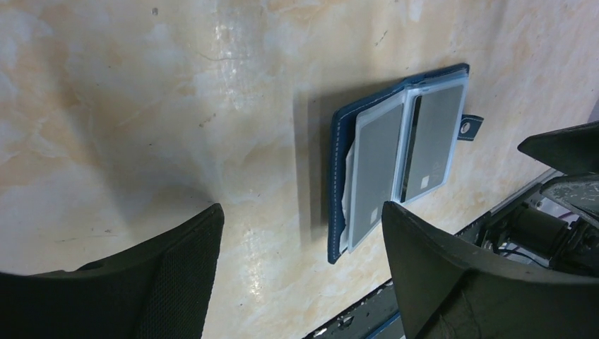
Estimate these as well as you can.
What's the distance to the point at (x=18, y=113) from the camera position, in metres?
0.096
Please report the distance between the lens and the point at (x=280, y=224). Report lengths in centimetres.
18.6
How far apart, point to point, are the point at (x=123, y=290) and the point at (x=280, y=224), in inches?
4.9
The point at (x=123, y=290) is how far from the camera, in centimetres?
6.5
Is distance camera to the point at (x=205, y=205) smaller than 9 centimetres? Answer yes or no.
No.
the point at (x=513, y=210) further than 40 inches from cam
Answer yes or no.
No.
